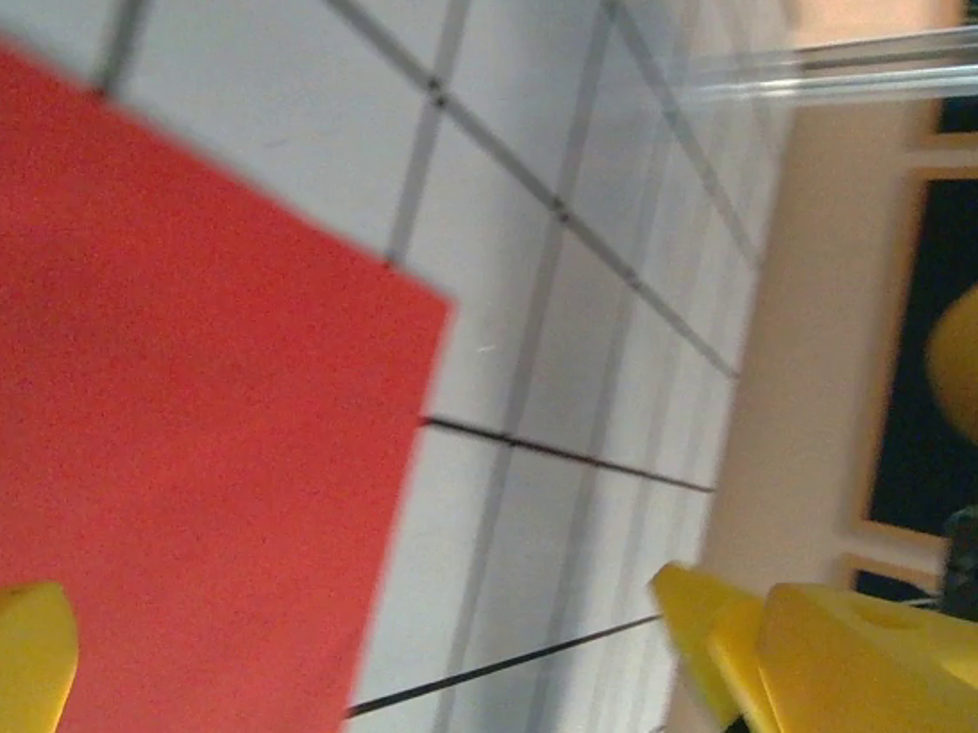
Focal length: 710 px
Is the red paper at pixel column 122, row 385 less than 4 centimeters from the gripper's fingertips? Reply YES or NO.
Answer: NO
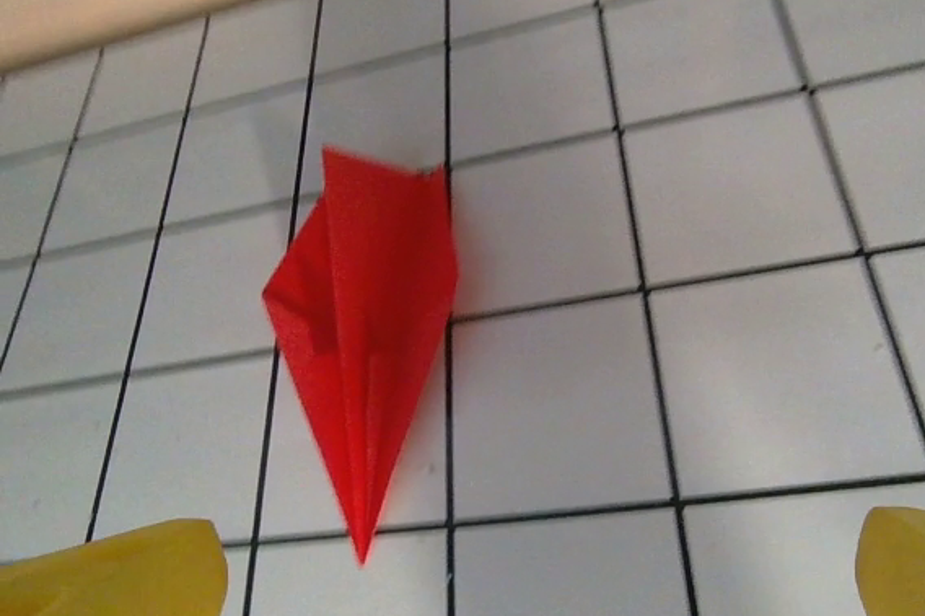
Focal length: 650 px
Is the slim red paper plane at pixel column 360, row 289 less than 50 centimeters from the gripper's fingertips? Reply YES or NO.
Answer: YES
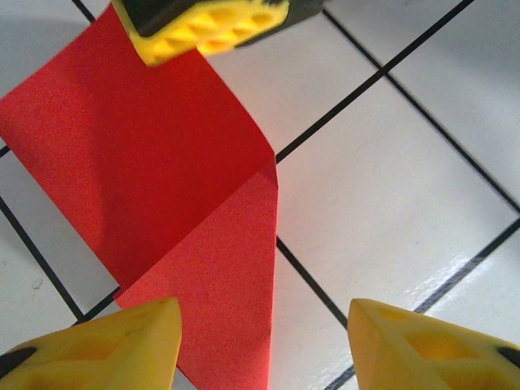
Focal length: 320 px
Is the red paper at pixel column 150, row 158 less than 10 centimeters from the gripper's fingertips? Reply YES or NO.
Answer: YES
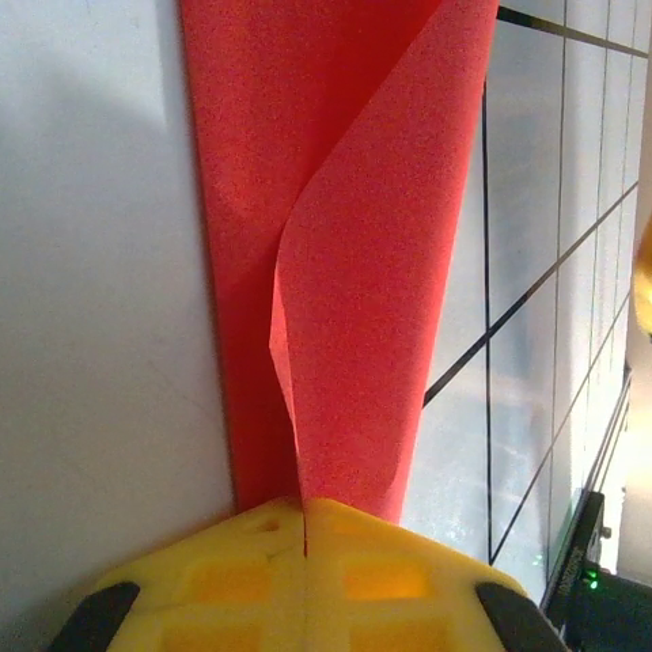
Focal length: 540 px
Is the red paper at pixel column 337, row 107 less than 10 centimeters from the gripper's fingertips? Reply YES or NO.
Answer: YES
